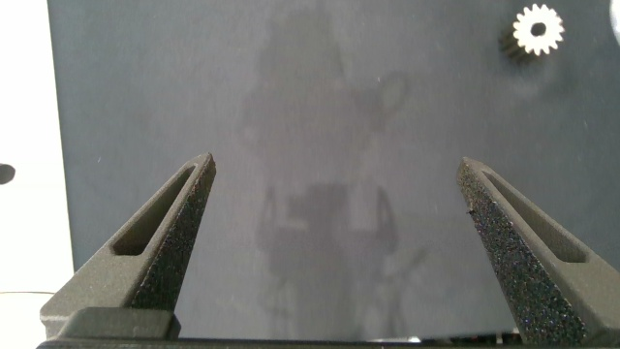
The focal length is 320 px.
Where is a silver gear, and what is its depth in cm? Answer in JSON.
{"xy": [535, 35], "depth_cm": 28.2}
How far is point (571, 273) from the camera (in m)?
0.07
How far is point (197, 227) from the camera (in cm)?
10.7
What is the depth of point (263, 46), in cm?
30.7
